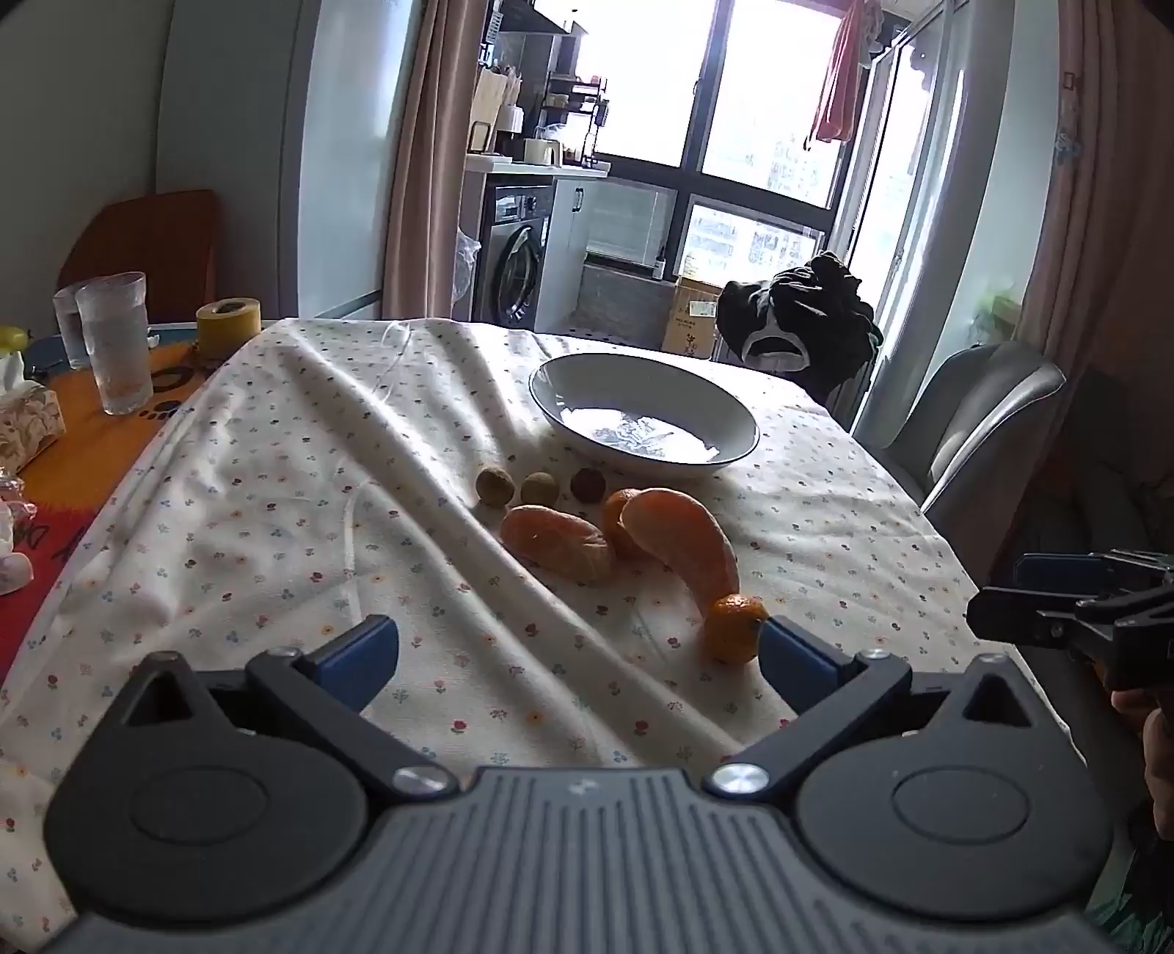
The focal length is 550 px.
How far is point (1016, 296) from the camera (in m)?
1.05
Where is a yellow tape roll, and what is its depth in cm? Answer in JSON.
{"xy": [226, 326], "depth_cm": 49.3}
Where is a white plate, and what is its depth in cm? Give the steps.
Location: (650, 419)
Edges: (529, 384), (754, 447)
Size in pixels = √((754 − 529)² + (447 − 384)²) = 234 px
Physical size ≈ 20.2 cm
Depth = focal length × physical size ÷ size in pixels = 550 × 20.2 ÷ 234 = 47.5 cm
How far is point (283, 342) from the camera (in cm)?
52.0
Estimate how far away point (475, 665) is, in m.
0.27
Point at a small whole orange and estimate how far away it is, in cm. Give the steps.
Location: (735, 617)
Edges: (723, 662), (743, 595)
Size in pixels = √((743 − 723)² + (662 − 595)²) = 70 px
Physical size ≈ 3.9 cm
Depth = focal length × physical size ÷ size in pixels = 550 × 3.9 ÷ 70 = 30.6 cm
